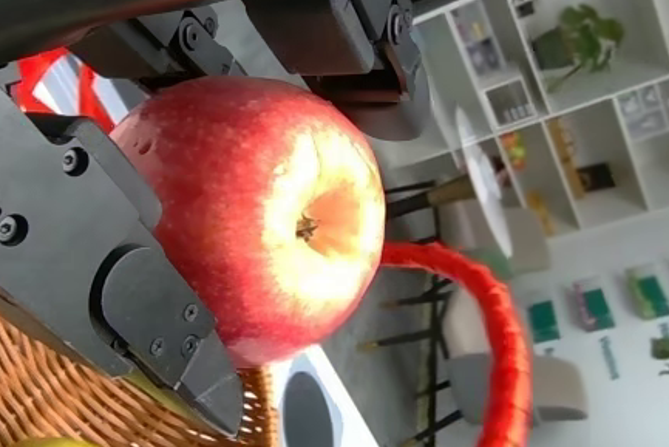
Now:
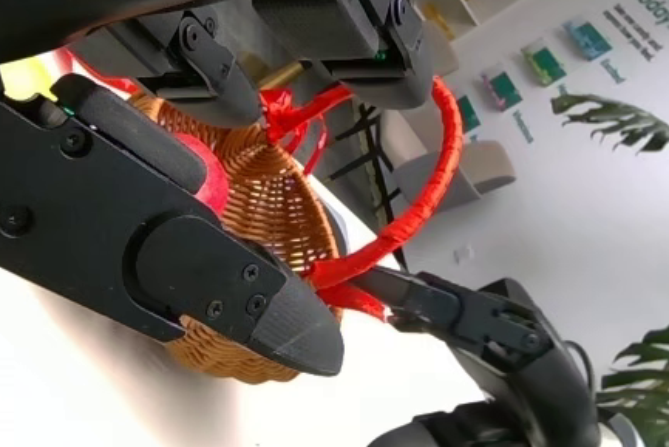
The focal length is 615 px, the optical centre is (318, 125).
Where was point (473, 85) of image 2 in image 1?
[562, 292]
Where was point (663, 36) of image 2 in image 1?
out of view
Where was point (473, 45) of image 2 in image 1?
[572, 249]
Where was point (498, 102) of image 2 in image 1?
[586, 320]
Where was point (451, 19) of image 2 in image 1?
[554, 214]
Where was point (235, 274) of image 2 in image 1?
on the gripper
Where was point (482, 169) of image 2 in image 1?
[550, 392]
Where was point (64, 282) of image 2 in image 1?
on the gripper
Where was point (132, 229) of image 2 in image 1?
on the gripper
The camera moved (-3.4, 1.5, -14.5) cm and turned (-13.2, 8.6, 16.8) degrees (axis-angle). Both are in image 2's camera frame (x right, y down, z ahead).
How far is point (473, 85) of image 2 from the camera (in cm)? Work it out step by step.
Same point in image 1: (562, 292)
Lens distortion: small
With the camera's turn undone = (562, 292) rotated by (13.2, -8.6, -16.8) degrees = (472, 85)
Shift in x = 472 - 473 = -1 px, too small to triangulate
Depth ≈ 382.2 cm
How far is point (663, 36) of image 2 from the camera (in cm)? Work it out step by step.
Same point in image 1: out of view, so can't triangulate
Depth ≈ 317.3 cm
